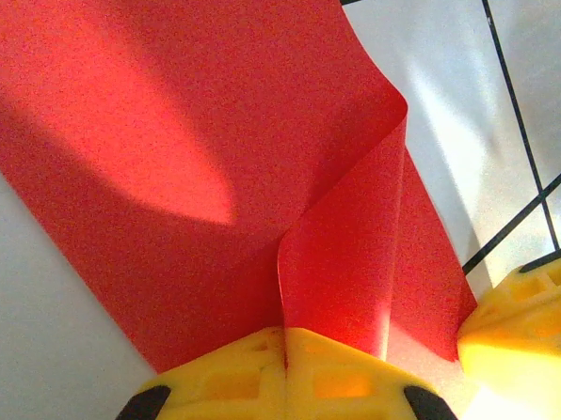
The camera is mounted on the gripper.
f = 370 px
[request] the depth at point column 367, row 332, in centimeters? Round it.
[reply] 11 cm.
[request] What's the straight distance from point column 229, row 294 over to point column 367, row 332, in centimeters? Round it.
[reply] 4 cm.
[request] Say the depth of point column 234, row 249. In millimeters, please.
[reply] 91 mm.
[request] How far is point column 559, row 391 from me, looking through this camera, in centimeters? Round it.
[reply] 10 cm.
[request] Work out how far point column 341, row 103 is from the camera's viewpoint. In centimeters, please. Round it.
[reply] 11 cm.
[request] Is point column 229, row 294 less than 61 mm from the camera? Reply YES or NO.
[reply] NO.
